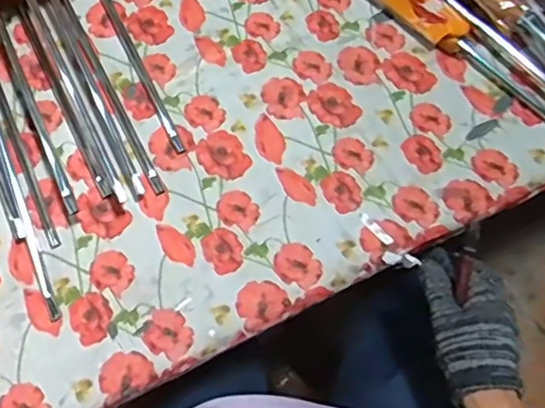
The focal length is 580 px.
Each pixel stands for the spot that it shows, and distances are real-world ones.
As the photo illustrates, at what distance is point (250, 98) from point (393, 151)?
154 mm

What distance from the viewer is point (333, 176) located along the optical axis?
0.608 metres

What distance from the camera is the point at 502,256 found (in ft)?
5.030

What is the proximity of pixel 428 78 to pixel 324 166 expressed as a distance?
0.167m

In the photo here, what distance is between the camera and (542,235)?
1.567m

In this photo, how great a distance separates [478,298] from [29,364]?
0.415 m

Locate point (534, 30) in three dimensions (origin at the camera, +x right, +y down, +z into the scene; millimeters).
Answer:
(284, -199, 694)

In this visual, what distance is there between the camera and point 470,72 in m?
0.688

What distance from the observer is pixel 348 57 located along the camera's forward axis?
0.658m

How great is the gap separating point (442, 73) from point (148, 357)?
0.436 meters

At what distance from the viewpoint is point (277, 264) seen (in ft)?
1.858

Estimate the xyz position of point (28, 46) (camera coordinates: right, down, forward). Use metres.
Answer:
(-0.266, -0.170, 0.575)

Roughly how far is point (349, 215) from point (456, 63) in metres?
0.231

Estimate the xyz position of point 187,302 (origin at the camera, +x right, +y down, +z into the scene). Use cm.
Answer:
(-8.0, 8.5, 53.5)

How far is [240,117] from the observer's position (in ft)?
1.971

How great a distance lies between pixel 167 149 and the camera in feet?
1.878

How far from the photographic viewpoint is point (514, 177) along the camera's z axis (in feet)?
2.156

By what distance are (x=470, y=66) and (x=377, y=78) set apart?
0.356 feet
